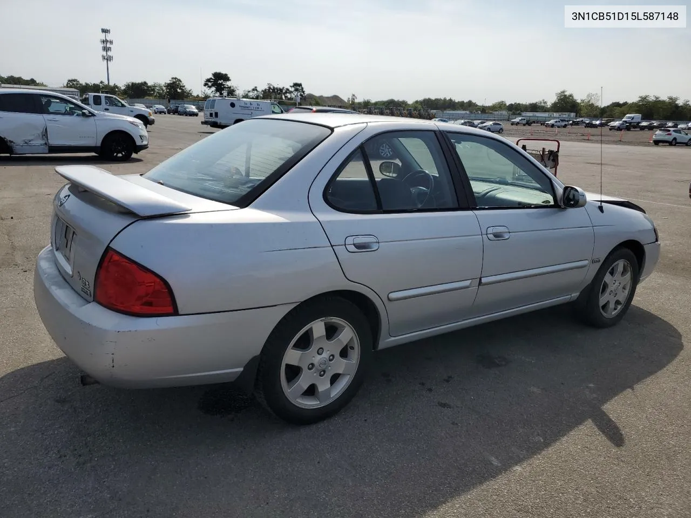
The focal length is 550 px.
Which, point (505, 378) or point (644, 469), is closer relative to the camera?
point (644, 469)

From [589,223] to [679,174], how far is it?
1778 cm

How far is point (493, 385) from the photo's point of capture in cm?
349

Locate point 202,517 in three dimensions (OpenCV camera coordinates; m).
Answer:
(-0.58, 1.06, 2.23)

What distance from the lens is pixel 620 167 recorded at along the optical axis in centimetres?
2084

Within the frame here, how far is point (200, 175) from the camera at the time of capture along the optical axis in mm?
3152

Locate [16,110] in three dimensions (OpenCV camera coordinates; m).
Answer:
(-7.57, -3.41, 12.55)

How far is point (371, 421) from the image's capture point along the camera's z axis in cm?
300

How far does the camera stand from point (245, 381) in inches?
104

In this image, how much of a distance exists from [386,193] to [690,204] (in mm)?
10670

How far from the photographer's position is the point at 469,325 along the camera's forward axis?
3.61 metres

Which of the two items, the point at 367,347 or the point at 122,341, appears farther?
the point at 367,347

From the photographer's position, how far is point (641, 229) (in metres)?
4.53

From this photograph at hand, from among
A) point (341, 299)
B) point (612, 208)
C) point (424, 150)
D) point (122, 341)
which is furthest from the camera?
point (612, 208)

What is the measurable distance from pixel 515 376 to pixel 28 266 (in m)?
4.54

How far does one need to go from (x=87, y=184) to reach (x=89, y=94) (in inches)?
1226

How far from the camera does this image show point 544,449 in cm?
283

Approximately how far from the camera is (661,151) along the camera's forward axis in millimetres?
33031

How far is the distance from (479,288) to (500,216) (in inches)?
19.6

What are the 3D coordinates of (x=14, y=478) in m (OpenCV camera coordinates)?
(-1.43, 0.95, 2.37)

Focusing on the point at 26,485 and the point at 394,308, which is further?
the point at 394,308

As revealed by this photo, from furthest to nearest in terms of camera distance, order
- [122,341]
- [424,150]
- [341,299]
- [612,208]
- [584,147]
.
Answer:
[584,147], [612,208], [424,150], [341,299], [122,341]

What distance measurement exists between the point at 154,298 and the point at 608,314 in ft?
12.2
